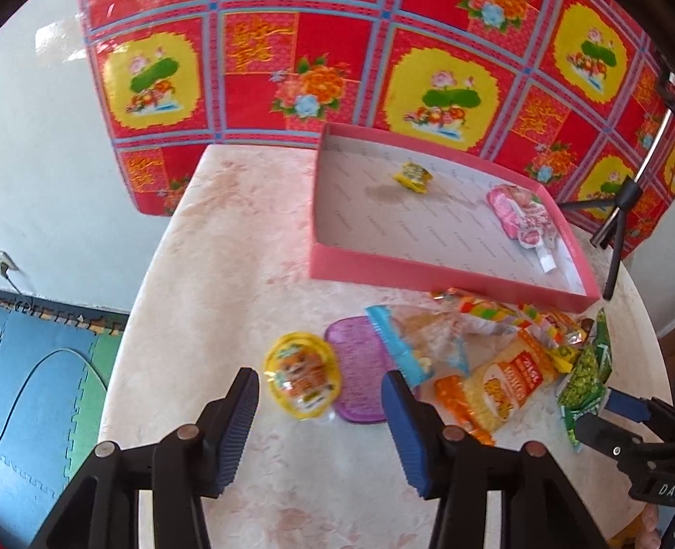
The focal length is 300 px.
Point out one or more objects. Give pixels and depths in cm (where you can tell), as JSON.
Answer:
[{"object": "small yellow candy", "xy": [411, 177], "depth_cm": 25.3}, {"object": "black tripod", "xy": [615, 222]}, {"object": "orange cracker pack", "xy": [507, 384], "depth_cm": 14.3}, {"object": "red floral cloth", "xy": [378, 59], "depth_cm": 21.2}, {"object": "blue floor mat", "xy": [18, 380]}, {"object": "purple cup", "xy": [358, 370], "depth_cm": 14.2}]

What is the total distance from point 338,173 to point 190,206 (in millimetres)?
135

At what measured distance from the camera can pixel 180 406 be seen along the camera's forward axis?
0.410ft

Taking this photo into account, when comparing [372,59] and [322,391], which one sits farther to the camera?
[372,59]

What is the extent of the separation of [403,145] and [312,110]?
100 millimetres

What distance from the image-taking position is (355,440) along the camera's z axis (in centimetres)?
13.4

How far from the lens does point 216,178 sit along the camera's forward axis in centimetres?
23.5

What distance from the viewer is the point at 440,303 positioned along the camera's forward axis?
0.638 feet

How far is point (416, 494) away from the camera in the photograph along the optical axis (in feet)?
0.39

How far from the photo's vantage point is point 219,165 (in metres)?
0.25

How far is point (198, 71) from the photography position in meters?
0.21

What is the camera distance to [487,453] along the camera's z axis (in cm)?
6.4

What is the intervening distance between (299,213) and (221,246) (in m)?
0.07

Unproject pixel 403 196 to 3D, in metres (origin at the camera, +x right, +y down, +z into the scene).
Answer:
(0.061, -0.072, 0.259)

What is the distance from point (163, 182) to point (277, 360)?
0.962 feet

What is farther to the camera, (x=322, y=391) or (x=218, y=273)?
(x=218, y=273)

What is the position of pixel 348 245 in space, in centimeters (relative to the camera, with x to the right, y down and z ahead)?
(0.8, -2.1, 21.0)

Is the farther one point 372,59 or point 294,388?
point 372,59
